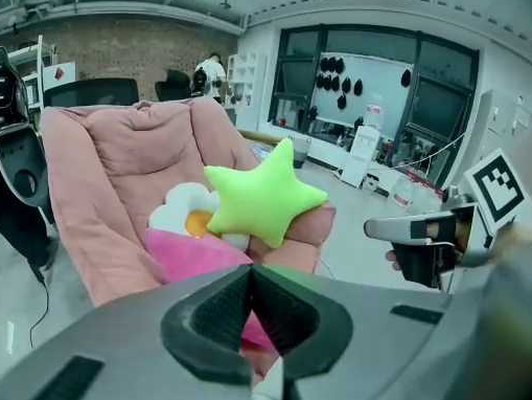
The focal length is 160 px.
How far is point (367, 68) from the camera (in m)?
1.923
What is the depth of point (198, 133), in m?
0.610
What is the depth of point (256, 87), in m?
3.059
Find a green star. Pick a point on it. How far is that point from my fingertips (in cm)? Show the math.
Where the fingertips would meet: at (261, 257), depth ≈ 11.0 cm
Green star: at (260, 200), depth ≈ 41.5 cm
Ahead = object depth - fingertip depth = 41.5 - 11.0 = 30.5 cm
Right of the fingertips ≈ 1.8 cm
Down from the fingertips ≈ -1.2 cm
Straight-line distance = sqrt(ahead^2 + right^2 + down^2) = sqrt(30.5^2 + 1.8^2 + (-1.2)^2) = 30.6 cm
